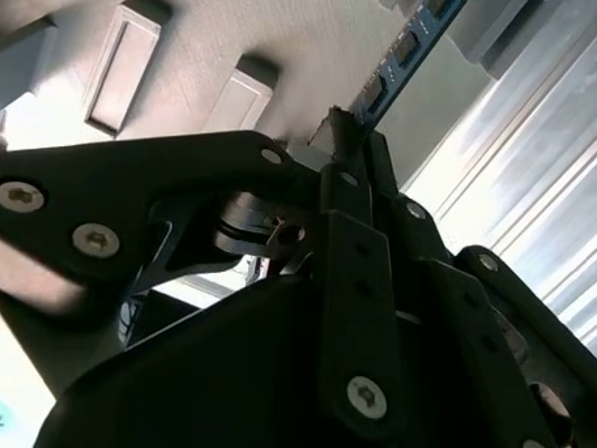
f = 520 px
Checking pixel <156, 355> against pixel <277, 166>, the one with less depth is pixel <156, 355>.
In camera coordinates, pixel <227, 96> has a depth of 20.1cm.
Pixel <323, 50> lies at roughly 19.7cm from the camera.
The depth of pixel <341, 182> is 12.2cm.
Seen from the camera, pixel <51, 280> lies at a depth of 7.2cm.
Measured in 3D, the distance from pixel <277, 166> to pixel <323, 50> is 9.8cm.
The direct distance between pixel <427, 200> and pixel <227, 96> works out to 10.5cm.
